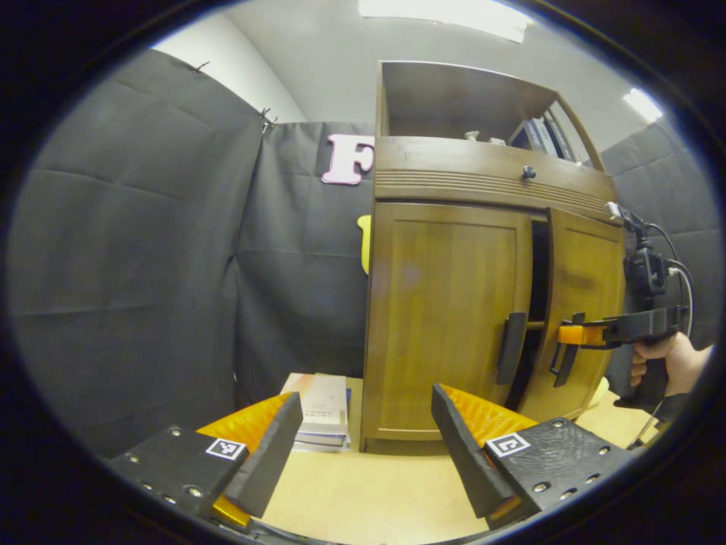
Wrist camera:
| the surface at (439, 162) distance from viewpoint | 39.2 cm. |
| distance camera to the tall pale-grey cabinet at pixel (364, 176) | Not visible. |
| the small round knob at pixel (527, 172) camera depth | 34.4 cm. |
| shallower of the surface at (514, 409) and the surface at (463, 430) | The surface at (463, 430). |
